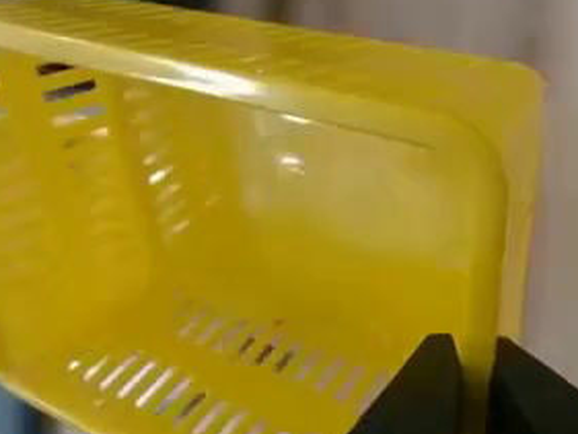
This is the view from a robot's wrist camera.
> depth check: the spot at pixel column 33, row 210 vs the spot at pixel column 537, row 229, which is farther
spot at pixel column 537, row 229
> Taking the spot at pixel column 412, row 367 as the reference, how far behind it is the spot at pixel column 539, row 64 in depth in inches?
8.0
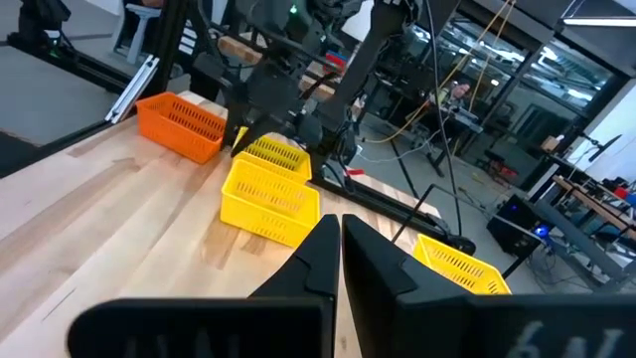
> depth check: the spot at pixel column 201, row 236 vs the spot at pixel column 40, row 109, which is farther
spot at pixel column 40, row 109
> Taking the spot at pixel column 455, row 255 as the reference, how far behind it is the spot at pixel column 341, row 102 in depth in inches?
5.1
